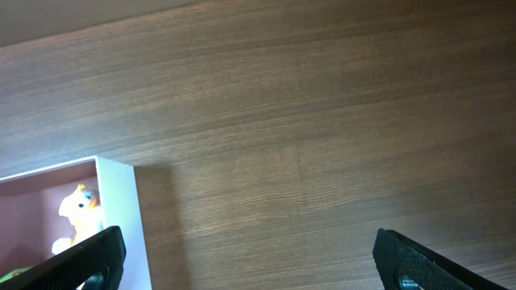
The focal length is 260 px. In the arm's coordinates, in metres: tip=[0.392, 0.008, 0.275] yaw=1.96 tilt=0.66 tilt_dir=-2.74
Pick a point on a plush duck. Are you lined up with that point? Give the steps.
Plush duck: pixel (81, 209)
Where the gripper would land if lowered vertically: (257, 215)
Error right in the image ~ -0.230 m
Error up in the image ~ 0.007 m
Image right, in the arm's axes = (cos(yaw), sin(yaw)) = (cos(1.96), sin(1.96)) = (-0.379, 0.925)
Image up, in the arm's axes = (-sin(yaw), cos(yaw)) = (-0.925, -0.379)
Move = error right * image right + error up * image up = -0.230 * (-0.379, 0.925) + 0.007 * (-0.925, -0.379) = (0.081, -0.215) m
Target = tip + move = (0.392, 0.008) + (0.081, -0.215) = (0.473, -0.207) m
Length of the move = sqrt(0.081**2 + (-0.215)**2) = 0.230 m
Lined up (within 0.02 m)? 0.230 >= 0.02, so no
